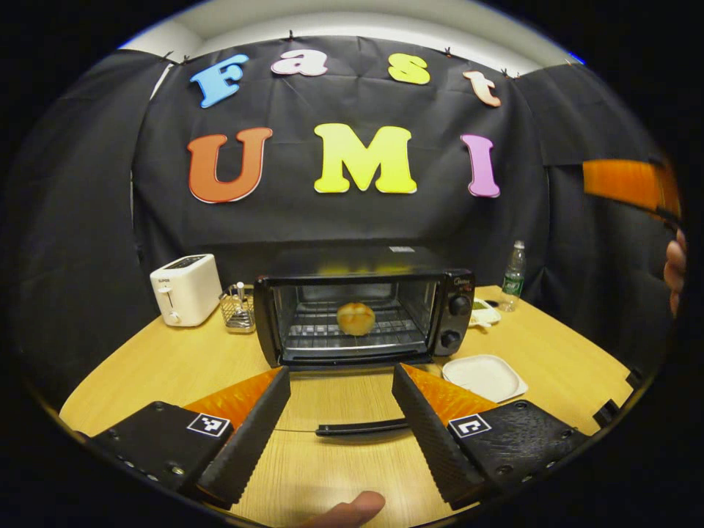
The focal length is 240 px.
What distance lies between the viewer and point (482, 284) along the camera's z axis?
79.6cm

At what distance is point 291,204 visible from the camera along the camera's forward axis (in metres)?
0.665

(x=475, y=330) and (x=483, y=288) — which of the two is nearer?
(x=475, y=330)

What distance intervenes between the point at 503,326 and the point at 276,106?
1004mm

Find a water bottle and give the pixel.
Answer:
(513, 268)

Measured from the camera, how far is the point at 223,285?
67.5cm

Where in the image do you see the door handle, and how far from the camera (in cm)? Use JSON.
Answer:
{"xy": [360, 427], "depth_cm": 21.3}

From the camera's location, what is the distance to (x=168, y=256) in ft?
2.148

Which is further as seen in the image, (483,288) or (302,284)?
(483,288)

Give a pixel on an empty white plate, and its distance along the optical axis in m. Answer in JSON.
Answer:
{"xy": [484, 377], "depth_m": 0.294}

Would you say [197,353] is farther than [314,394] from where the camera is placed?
Yes

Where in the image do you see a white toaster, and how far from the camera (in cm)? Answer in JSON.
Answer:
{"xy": [184, 287], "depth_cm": 41.6}

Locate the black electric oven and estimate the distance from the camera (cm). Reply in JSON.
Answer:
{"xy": [360, 274], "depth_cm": 30.3}

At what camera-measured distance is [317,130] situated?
63.9 centimetres

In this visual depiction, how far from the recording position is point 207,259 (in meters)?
0.525

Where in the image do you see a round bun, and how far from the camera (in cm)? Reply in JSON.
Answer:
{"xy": [357, 319], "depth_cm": 37.1}

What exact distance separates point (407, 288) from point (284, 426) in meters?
0.351

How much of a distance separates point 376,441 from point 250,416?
0.223m

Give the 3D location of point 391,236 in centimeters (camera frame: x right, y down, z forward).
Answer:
(12.2, -9.7, 71.6)

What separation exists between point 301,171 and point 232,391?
2.276 feet

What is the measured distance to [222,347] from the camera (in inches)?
15.09

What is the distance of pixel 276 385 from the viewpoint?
111 mm

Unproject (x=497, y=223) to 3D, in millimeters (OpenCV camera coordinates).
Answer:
(551, -177, 753)
